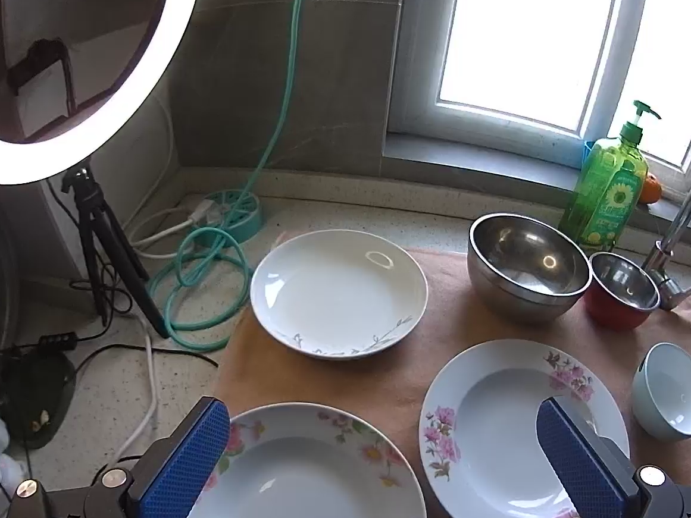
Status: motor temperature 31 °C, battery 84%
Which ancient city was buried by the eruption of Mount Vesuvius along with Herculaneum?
Pompeii
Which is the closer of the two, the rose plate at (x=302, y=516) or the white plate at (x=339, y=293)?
rose plate
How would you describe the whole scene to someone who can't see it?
A speckled counter sits beneath a bright window, partly covered by a brown sheet holding white dishes with flower designs and some bowls. On the left are a glowing ring light, a small black tripod and tangled cables, including a teal one. Two blue-padded gripper fingers reach in from the bottom edge.
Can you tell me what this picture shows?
It shows a counter by a window with floral plates, metal bowls and a green pump bottle, seen past two gripper fingers.
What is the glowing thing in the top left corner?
It's a ring light.
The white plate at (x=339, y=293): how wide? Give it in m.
0.170
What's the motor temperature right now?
31 °C
